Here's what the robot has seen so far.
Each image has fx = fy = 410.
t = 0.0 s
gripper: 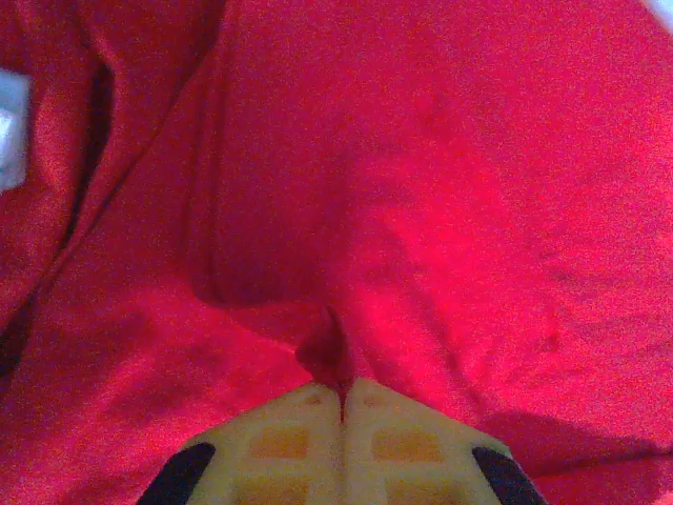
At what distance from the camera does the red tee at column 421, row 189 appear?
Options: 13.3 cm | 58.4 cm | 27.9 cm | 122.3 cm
13.3 cm
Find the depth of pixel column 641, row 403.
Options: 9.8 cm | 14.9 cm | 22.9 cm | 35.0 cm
22.9 cm
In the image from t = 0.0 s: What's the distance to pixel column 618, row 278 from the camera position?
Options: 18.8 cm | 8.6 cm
18.8 cm
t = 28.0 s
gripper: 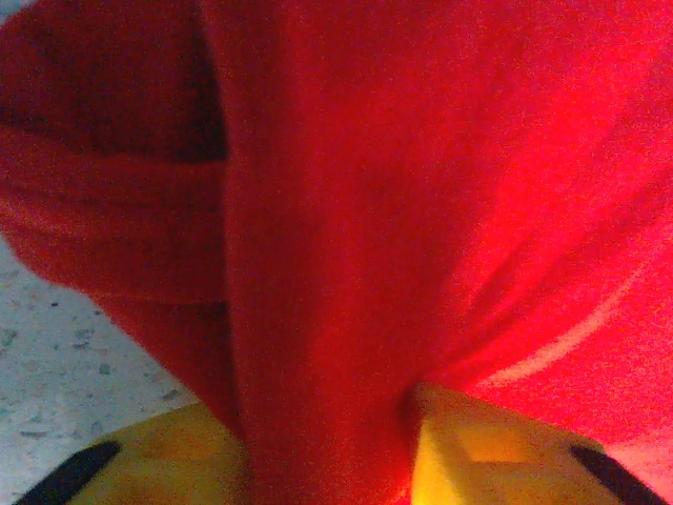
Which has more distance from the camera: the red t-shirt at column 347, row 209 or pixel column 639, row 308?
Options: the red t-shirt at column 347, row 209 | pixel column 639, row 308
pixel column 639, row 308
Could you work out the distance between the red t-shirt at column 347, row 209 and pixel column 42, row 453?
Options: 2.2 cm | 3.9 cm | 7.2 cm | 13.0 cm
7.2 cm
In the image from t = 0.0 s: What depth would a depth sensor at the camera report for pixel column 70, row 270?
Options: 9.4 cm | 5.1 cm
9.4 cm
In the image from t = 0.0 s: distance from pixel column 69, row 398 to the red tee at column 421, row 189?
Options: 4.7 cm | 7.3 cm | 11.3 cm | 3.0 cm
11.3 cm
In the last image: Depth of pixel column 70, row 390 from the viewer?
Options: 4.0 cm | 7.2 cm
7.2 cm
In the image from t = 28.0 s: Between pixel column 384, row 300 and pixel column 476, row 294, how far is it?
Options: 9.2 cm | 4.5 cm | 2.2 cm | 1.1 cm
2.2 cm
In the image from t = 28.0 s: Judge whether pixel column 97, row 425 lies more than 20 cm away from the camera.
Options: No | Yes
No
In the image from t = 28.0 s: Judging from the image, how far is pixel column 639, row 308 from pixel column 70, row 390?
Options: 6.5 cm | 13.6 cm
13.6 cm
